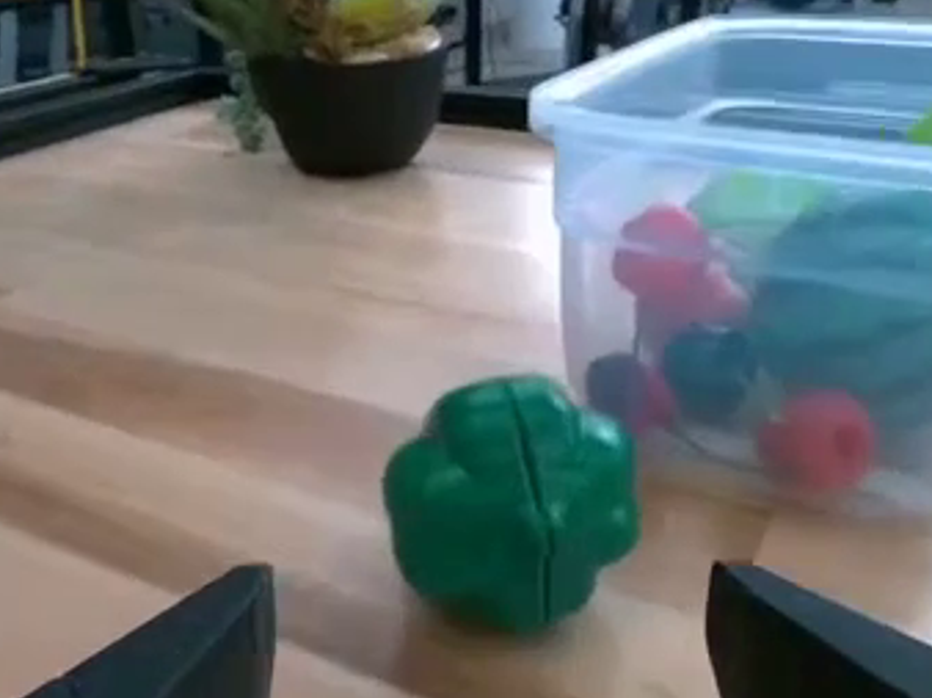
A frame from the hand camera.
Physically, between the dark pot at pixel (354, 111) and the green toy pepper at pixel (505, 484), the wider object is the dark pot.
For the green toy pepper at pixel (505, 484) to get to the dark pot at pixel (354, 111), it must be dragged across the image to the left.
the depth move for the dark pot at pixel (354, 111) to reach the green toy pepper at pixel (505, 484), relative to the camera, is closer
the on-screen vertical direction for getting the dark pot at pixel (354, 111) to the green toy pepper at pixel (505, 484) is down
